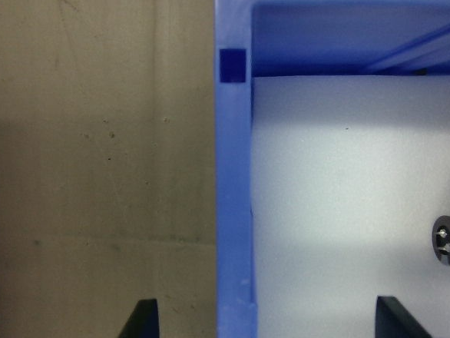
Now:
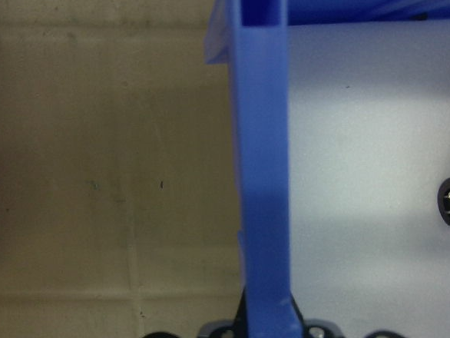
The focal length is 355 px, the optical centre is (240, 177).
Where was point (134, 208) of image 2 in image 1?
out of view
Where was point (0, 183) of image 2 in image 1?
out of view
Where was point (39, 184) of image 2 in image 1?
out of view
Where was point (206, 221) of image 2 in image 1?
out of view
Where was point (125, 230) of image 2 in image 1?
out of view
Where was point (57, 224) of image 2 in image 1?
out of view
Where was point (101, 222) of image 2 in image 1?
out of view
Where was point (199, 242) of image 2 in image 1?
out of view
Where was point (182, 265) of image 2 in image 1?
out of view
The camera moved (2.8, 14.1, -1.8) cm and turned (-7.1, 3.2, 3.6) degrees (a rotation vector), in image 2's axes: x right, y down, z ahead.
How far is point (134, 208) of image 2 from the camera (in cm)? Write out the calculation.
Same point in image 1: out of view, so can't triangulate
Estimated depth ≈ 32.7 cm
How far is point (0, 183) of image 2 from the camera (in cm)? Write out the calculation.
Same point in image 1: out of view, so can't triangulate
Estimated depth ≈ 31.3 cm
